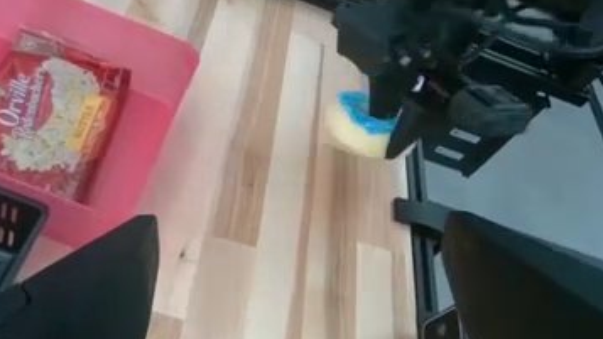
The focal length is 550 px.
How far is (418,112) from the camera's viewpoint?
16.79 inches

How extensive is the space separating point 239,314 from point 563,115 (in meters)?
2.605

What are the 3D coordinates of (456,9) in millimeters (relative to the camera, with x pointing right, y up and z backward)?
(107, 111, -382)

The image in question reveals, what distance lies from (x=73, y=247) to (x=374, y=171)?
295 mm

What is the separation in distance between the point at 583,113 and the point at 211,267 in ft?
8.995

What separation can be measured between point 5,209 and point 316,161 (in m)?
0.283

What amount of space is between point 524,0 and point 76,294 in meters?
0.373

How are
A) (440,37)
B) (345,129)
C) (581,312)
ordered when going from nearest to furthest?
(581,312) < (440,37) < (345,129)

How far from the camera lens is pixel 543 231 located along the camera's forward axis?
2086mm

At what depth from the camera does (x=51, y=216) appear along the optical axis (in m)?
0.344

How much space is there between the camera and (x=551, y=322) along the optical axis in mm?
78

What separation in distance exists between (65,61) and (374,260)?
0.316 metres

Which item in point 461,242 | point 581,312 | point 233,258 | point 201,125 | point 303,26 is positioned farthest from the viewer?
point 303,26

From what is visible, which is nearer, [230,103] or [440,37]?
[440,37]

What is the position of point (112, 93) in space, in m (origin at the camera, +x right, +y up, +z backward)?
(-0.163, 0.066, -0.457)

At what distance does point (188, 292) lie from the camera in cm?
39.8

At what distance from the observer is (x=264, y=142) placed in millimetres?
518

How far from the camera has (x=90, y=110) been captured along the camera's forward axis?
1.441 ft

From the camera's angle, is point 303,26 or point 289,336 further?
point 303,26

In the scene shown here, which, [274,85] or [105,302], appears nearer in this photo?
[105,302]

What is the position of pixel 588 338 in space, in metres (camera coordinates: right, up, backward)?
(0.035, -0.021, -0.072)

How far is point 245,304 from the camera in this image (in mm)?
411

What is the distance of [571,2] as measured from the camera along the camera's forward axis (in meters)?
0.347
